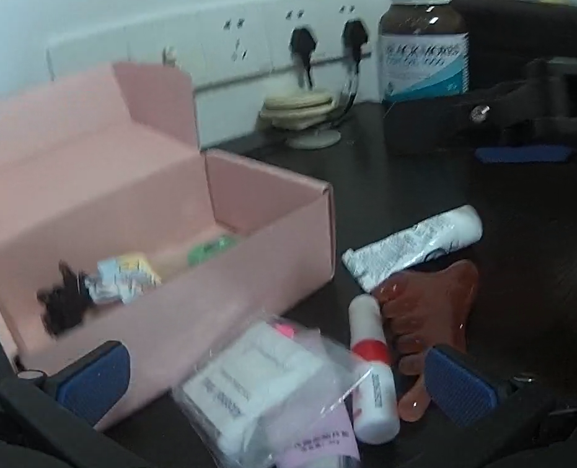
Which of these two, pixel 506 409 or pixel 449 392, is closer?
pixel 506 409

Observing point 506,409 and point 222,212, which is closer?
point 506,409

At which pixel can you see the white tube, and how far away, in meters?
[413, 246], 0.270 meters

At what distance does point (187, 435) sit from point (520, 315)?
17.6 centimetres

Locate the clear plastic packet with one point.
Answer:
(270, 391)

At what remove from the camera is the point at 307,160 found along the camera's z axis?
1.464ft

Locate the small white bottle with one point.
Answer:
[372,372]

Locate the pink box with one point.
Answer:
(177, 304)

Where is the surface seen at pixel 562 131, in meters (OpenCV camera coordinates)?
(0.066, -0.024, 0.095)

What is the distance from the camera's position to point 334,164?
0.429 meters

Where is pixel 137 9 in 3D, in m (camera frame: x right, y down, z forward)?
(-0.162, -0.244, 0.442)

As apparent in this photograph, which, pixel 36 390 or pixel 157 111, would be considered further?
pixel 157 111

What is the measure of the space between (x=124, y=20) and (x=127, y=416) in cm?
41.2

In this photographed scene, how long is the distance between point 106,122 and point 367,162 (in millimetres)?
237

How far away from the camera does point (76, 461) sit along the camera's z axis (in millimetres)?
61

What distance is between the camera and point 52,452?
6.6cm

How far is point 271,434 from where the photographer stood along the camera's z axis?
0.155 metres

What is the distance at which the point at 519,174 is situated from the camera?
37.0 cm

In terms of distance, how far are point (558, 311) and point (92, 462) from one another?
0.235 meters

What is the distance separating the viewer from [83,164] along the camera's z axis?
30.5 centimetres

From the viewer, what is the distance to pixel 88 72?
0.361 meters

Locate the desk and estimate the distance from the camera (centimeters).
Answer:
[554,236], 28.0 centimeters
